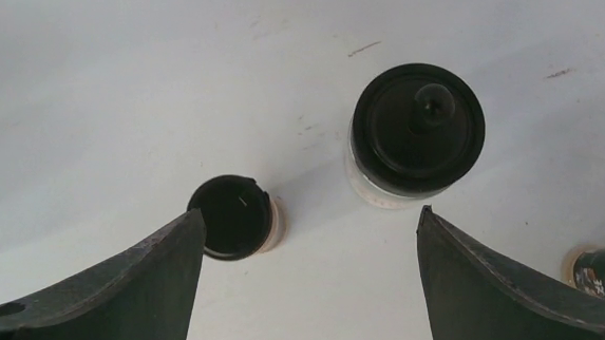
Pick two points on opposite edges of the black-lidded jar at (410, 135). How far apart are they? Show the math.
Physical size ≈ 6.1 cm
Endpoints: (350, 130), (482, 143)
Size in the image = √((482 - 350)² + (143 - 130)²) = 133 px
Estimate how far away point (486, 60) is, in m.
0.328
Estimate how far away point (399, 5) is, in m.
0.337
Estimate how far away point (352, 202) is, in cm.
31.8
